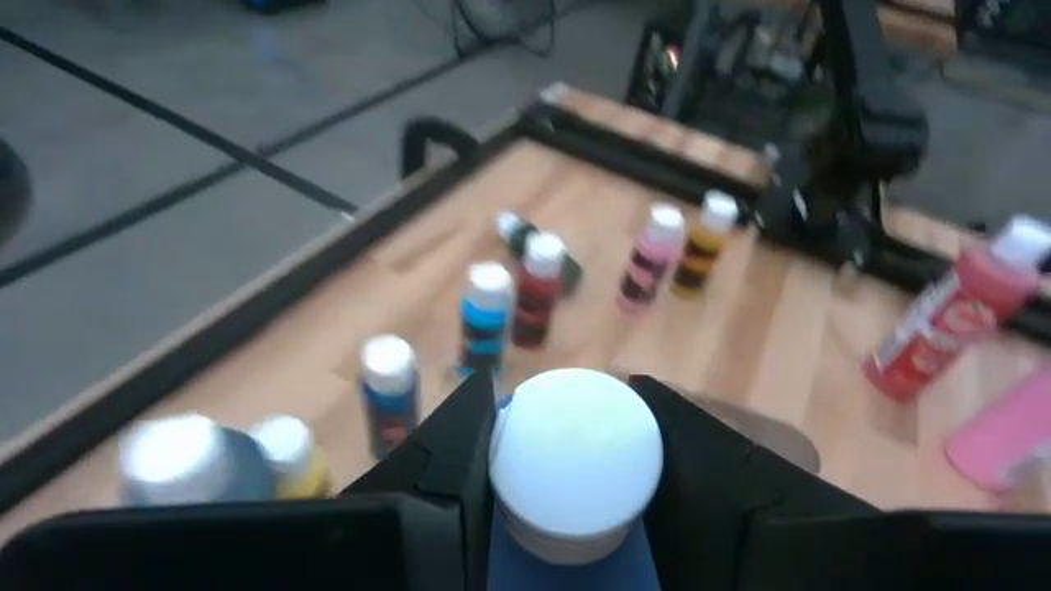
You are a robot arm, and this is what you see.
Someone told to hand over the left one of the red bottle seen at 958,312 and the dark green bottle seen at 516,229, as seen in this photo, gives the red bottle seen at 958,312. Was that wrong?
yes
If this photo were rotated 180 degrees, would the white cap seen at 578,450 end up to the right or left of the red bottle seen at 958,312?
right
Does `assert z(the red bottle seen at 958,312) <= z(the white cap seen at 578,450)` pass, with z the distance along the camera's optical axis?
no
